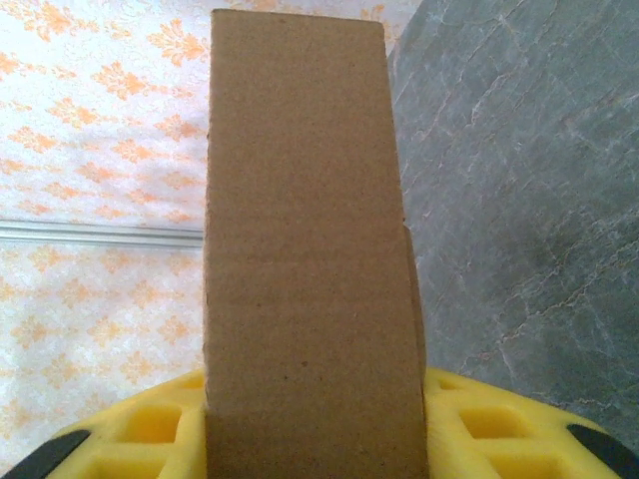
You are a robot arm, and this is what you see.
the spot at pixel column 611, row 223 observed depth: 7.6 inches
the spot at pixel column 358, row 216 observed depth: 3.2 inches
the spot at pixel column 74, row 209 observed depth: 28.2 inches
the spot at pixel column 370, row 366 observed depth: 2.9 inches
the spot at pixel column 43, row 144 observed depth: 21.2 inches
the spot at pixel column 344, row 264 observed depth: 3.0 inches
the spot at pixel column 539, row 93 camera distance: 9.3 inches
